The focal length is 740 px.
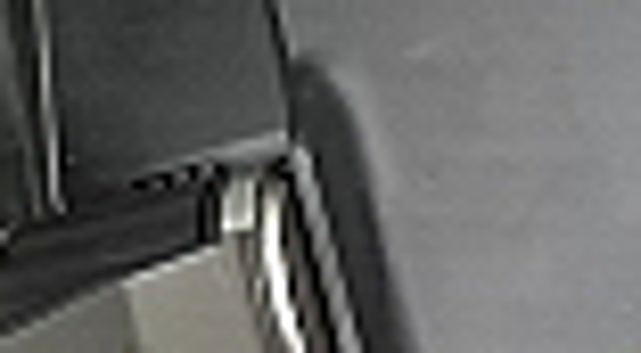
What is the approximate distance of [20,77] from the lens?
49.6 centimetres

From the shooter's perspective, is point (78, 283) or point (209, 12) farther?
point (209, 12)

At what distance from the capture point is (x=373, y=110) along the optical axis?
0.396 metres

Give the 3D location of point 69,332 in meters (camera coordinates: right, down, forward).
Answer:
(-0.082, 0.051, 0.240)

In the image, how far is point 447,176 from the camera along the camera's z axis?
0.387 meters

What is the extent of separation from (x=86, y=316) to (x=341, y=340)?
0.156 meters

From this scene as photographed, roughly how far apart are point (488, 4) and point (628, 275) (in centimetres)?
14.5

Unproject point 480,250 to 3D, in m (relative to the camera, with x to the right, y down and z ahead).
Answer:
(0.078, 0.036, 0.381)

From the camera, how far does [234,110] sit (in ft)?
1.503

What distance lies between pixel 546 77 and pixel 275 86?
0.156 m

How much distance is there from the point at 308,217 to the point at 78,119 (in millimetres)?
208

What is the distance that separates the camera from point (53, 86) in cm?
50.3

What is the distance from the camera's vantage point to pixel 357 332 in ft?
1.238

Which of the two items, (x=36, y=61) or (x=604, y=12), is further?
(x=36, y=61)

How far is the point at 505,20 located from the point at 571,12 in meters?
0.031

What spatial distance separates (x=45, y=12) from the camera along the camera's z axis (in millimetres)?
511

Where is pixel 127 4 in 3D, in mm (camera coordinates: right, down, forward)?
(-133, -119, 492)

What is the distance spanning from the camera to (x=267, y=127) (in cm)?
44.6

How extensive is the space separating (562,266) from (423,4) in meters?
0.148

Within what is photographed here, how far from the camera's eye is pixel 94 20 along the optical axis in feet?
1.635
